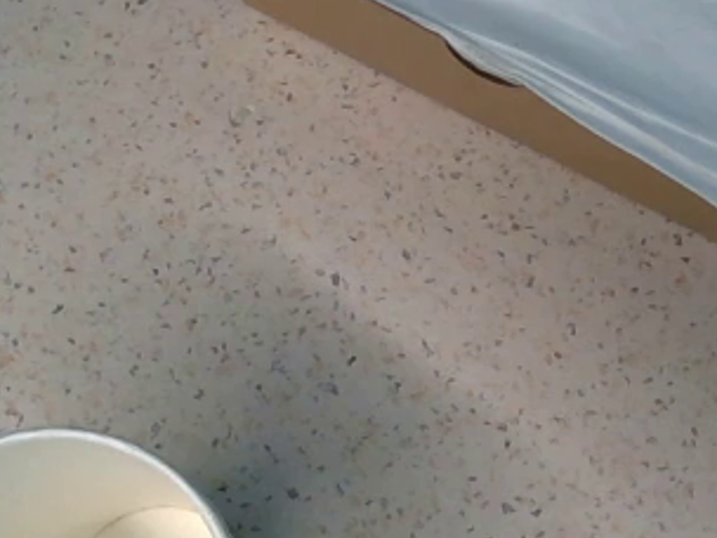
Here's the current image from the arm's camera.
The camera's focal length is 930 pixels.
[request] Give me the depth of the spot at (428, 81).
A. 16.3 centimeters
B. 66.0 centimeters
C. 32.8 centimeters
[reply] C.
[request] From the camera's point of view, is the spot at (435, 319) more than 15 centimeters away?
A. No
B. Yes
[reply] B.
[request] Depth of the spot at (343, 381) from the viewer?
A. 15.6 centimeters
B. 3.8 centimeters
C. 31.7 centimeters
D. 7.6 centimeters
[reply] C.
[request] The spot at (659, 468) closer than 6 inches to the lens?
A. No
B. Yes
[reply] A.
